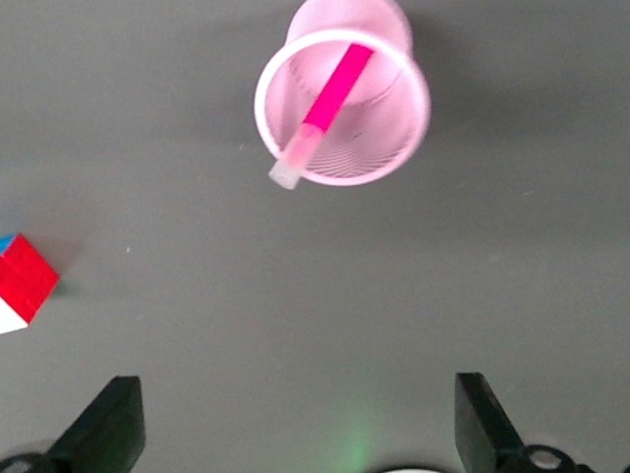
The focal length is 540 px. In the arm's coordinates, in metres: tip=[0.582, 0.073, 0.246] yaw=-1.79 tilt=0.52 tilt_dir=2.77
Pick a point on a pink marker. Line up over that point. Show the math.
Pink marker: at (335, 98)
Spot straight below the gripper: (347, 91)
Gap right in the image ≈ -0.003 m
Gap up in the image ≈ 0.022 m
Image right, in the arm's axes = (cos(yaw), sin(yaw)) = (cos(-1.79), sin(-1.79)) = (-0.217, -0.976)
Image up, in the arm's axes = (-sin(yaw), cos(yaw)) = (0.976, -0.217)
Move = gap right * image right + gap up * image up = -0.003 * (-0.217, -0.976) + 0.022 * (0.976, -0.217) = (0.022, -0.002) m
Goal = tip + move = (0.582, 0.073) + (0.022, -0.002) = (0.604, 0.071) m
Distance to move = sqrt(0.022^2 + (-0.002)^2) = 0.022 m
Lined up before the move (within 0.02 m)? 0.022 >= 0.02, so no
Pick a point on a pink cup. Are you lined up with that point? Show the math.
Pink cup: at (393, 134)
Spot straight below the gripper: (347, 91)
Gap right in the image ≈ 0.031 m
Gap up in the image ≈ 0.000 m
Image right, in the arm's axes = (cos(yaw), sin(yaw)) = (cos(-1.79), sin(-1.79)) = (-0.217, -0.976)
Image up, in the arm's axes = (-sin(yaw), cos(yaw)) = (0.976, -0.217)
Move = gap right * image right + gap up * image up = 0.031 * (-0.217, -0.976) + 0.000 * (0.976, -0.217) = (-0.007, -0.030) m
Goal = tip + move = (0.582, 0.073) + (-0.007, -0.030) = (0.575, 0.043) m
Distance to move = sqrt((-0.007)^2 + (-0.030)^2) = 0.031 m
Lined up (within 0.02 m)? 0.031 >= 0.02, so no
